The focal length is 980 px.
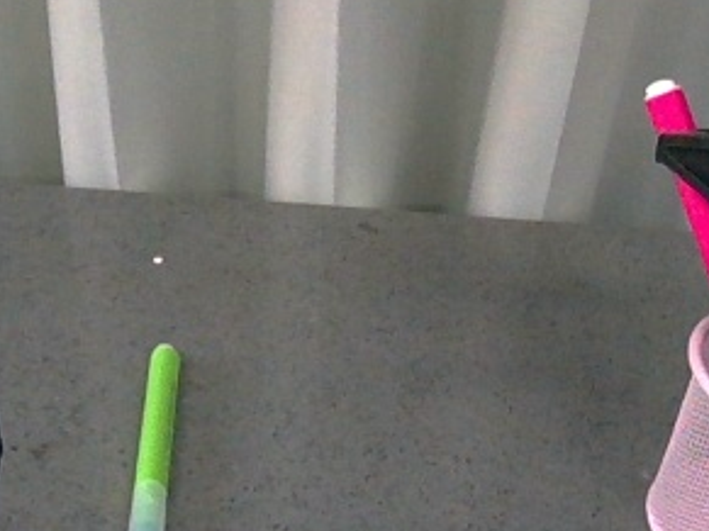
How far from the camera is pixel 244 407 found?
50.3cm

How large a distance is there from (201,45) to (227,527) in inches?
13.50

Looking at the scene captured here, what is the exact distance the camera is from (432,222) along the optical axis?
67.4cm

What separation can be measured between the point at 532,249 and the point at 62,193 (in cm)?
32.5

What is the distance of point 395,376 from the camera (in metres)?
0.53

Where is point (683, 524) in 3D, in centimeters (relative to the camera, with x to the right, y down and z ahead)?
(14.2, 11.2, 43.7)

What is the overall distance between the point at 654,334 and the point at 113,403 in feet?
1.03

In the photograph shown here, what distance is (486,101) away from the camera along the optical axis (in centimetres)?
66.3

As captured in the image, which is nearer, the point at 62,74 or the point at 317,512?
the point at 317,512

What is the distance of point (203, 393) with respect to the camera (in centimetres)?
50.9

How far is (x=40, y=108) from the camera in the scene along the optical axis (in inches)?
26.77

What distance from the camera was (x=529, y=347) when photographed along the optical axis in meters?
0.57

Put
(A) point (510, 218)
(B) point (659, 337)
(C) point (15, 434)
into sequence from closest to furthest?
(C) point (15, 434)
(B) point (659, 337)
(A) point (510, 218)

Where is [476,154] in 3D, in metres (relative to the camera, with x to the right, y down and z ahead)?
(0.085, -0.078, 0.686)

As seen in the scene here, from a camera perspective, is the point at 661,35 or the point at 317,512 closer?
the point at 317,512

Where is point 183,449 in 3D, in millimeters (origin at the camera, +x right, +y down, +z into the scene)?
(-83, 89, 474)

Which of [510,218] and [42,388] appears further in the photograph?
[510,218]

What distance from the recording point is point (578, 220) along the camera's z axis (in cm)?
69.9

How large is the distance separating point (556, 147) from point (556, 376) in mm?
179

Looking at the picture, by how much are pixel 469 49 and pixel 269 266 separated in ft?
0.65

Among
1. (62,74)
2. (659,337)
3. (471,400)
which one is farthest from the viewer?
(62,74)

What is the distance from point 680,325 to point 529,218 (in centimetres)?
13.7

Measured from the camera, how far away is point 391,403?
51.5 centimetres
